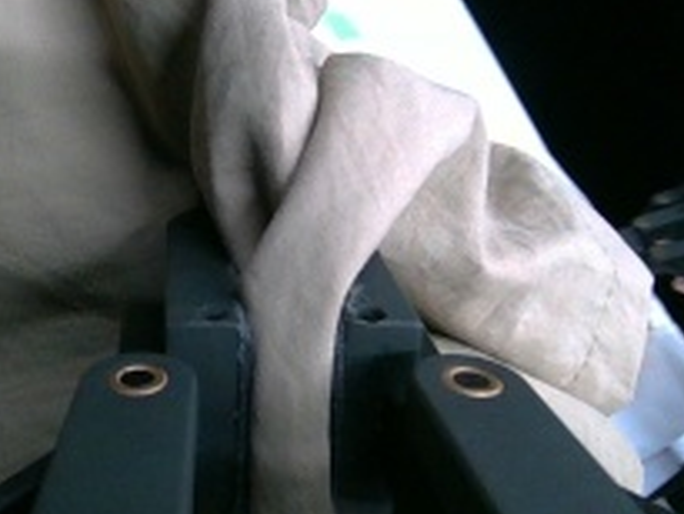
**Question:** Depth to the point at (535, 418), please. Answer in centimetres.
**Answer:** 7.1 cm

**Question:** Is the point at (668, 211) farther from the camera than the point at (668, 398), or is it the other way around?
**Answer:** the point at (668, 398)

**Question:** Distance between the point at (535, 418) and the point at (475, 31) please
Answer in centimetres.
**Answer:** 75.2 cm

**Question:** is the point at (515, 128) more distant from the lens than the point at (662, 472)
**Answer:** yes

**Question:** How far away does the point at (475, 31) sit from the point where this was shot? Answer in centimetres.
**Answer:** 77.3 cm

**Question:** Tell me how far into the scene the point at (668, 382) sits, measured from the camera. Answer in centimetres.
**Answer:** 68.6 cm

